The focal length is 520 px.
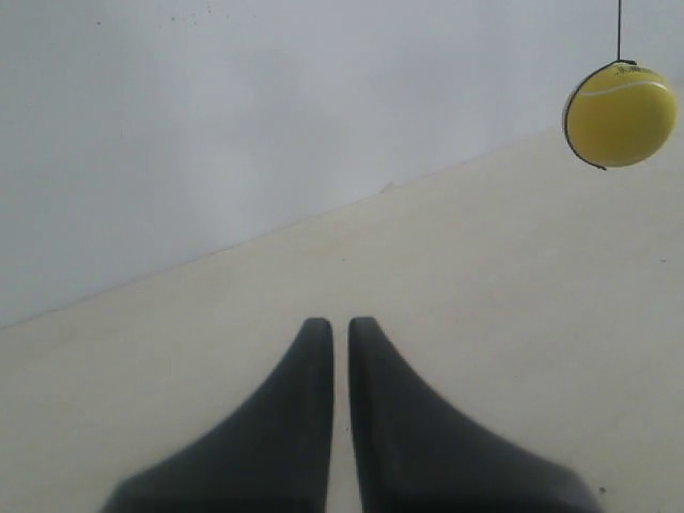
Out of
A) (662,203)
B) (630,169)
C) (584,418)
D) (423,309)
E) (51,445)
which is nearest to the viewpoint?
(584,418)

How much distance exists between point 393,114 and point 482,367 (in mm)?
377

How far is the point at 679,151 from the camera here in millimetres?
681

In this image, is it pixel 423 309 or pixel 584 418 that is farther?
pixel 423 309

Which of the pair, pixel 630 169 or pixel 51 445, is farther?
pixel 630 169

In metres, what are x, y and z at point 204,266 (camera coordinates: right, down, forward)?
(-0.160, 0.040, 0.623)

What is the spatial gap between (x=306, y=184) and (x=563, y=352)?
0.370 meters

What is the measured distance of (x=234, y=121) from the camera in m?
0.593

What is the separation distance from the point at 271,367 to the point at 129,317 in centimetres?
19.5

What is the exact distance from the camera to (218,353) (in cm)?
46.9

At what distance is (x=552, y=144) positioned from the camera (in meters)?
0.764

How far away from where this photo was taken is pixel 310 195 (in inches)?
26.52

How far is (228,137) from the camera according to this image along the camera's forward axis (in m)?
0.597

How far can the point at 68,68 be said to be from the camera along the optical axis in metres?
0.507

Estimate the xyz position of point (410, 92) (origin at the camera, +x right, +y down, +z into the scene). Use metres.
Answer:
(0.090, -0.180, 0.674)

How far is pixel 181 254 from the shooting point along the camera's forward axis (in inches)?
24.86

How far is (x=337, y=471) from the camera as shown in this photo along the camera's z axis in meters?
0.103

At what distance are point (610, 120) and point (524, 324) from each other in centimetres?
17.9

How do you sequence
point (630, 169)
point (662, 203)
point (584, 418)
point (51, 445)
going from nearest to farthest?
point (584, 418) < point (51, 445) < point (662, 203) < point (630, 169)

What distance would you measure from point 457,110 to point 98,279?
499 millimetres

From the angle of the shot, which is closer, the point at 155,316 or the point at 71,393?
the point at 71,393

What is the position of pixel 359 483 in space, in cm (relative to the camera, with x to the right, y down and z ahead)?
(0.2, 2.7, 5.8)

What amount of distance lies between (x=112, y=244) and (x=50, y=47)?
0.210 m
